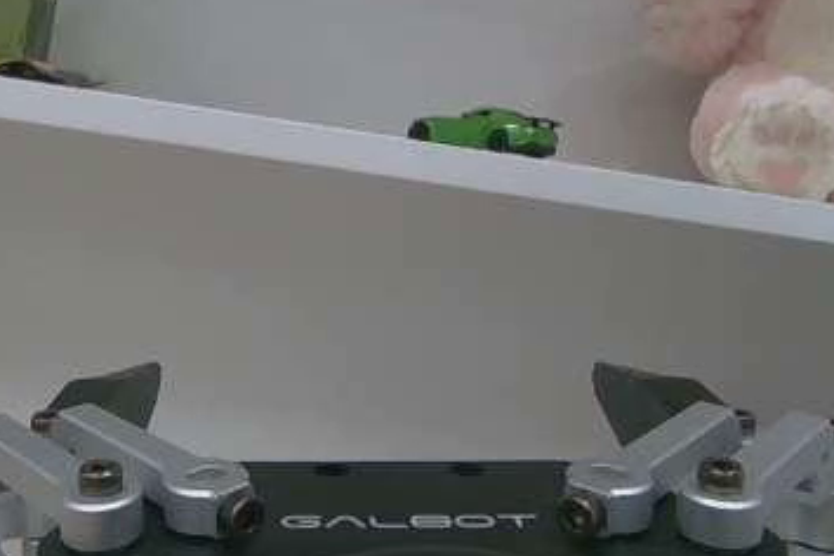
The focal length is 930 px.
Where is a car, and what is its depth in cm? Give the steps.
Pixel: (481, 130)
Endpoints: (417, 118), (557, 139)
Apparent size = √((557 - 417)² + (139 - 118)²) = 142 px
True size ≈ 7.6 cm
Depth = focal length · true size / apparent size = 930 · 7.6 / 142 = 49.8 cm
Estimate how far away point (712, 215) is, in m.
0.427
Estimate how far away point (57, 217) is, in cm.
64.3
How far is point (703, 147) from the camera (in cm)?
49.7
